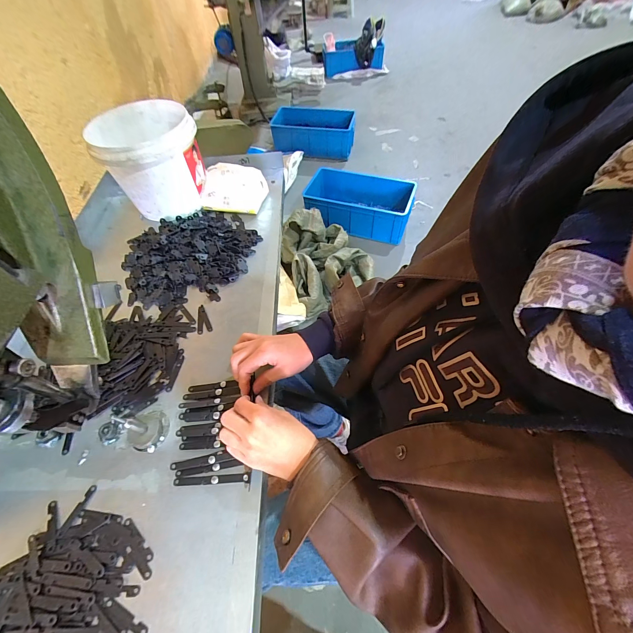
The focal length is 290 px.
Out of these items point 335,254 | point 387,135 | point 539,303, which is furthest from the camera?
point 387,135

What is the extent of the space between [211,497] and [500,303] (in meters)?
0.351

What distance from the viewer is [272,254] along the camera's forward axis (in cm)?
54.7

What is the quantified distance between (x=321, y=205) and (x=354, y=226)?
22.0 centimetres

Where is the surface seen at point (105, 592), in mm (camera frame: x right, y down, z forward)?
(-211, 275, 292)

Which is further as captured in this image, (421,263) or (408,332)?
(408,332)

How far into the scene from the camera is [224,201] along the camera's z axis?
0.599 m

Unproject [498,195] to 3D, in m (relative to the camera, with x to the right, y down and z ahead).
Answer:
(0.118, -0.078, 0.189)

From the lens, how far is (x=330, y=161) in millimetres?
2169

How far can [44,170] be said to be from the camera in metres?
0.203

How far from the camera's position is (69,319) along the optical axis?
0.242 meters

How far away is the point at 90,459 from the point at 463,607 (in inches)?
16.60

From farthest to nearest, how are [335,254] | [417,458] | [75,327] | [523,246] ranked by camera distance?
[335,254] > [75,327] > [417,458] > [523,246]

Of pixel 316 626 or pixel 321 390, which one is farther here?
pixel 316 626

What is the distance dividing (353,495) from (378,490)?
27mm

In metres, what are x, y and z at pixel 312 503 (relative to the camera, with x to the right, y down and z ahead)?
(-0.003, 0.170, 0.266)

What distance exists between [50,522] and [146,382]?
6.75 inches

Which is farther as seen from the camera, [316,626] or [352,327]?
[316,626]

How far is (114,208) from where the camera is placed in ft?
2.153

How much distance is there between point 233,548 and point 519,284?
14.26 inches

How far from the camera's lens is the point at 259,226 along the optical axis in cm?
59.2

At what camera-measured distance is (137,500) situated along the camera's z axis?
335 mm

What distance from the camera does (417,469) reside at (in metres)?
0.208
